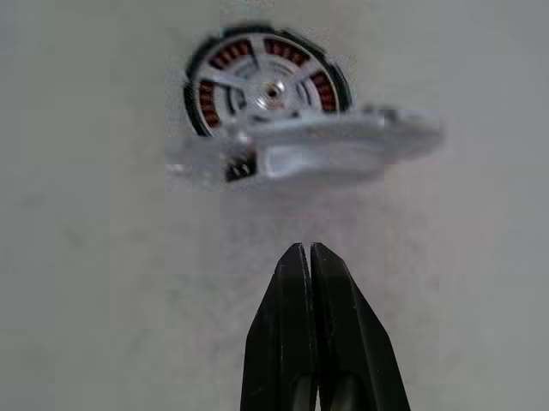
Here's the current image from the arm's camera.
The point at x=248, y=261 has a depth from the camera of seventeen centimetres.
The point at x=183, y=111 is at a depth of eighteen centimetres.
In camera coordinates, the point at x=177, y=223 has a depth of seventeen centimetres.
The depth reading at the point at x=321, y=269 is eight centimetres.
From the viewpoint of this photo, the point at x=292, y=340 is seven centimetres away.
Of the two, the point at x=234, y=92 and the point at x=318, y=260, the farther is the point at x=234, y=92.
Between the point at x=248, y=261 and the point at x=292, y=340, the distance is eleven centimetres.
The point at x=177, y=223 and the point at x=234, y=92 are eight centimetres apart.
